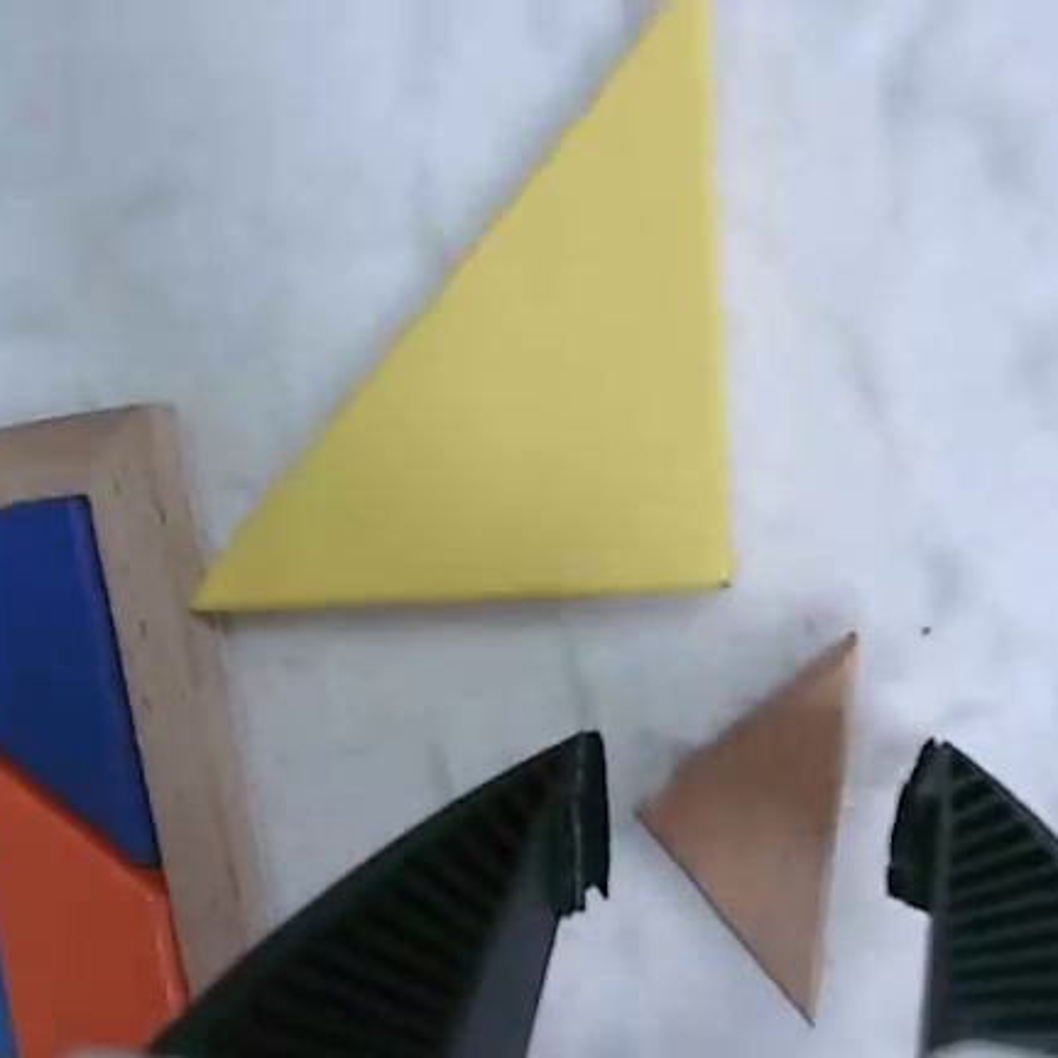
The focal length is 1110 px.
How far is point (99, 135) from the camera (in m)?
0.14
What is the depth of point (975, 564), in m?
0.13
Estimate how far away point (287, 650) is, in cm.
14.8
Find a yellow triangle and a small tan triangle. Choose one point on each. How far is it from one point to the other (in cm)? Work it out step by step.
Yellow triangle: pixel (554, 415), depth: about 13.2 cm
Small tan triangle: pixel (767, 819), depth: about 13.3 cm
Gap across the image: about 5.4 cm
Depth gap = 13.3 - 13.2 = 0.1 cm
Straight-line distance = sqrt(gap across the image^2 + depth gap^2) = sqrt(5.4^2 + 0.1^2) = 5.4 cm
